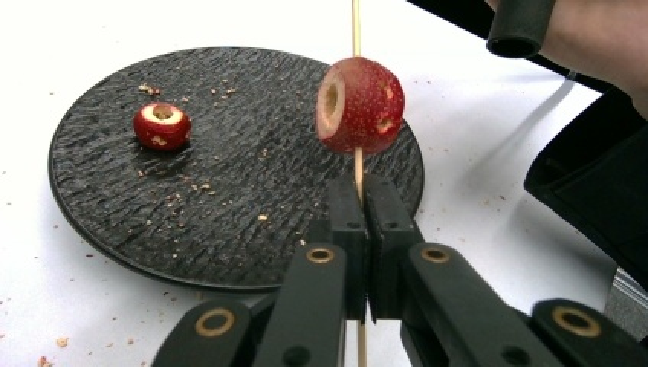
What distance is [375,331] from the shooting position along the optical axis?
154mm

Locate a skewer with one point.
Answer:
[355,23]

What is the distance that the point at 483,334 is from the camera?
0.162 feet

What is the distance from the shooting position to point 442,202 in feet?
0.725

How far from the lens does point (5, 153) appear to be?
18.5cm

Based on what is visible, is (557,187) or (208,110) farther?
(208,110)

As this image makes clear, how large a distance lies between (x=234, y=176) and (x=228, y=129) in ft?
0.140

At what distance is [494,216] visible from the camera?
0.725 ft

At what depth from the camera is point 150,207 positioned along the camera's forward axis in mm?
160

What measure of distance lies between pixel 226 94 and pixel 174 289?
0.475ft

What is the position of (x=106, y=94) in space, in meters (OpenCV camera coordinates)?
(-0.134, -0.055, 0.202)

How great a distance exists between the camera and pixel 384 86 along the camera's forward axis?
0.080m

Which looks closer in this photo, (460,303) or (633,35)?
(460,303)

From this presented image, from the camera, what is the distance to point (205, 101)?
230 millimetres

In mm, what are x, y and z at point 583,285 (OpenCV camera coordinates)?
(153, 60, 194)

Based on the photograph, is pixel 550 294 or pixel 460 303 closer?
pixel 460 303

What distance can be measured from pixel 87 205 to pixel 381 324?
14.5 cm

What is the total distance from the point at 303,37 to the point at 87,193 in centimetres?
27.3
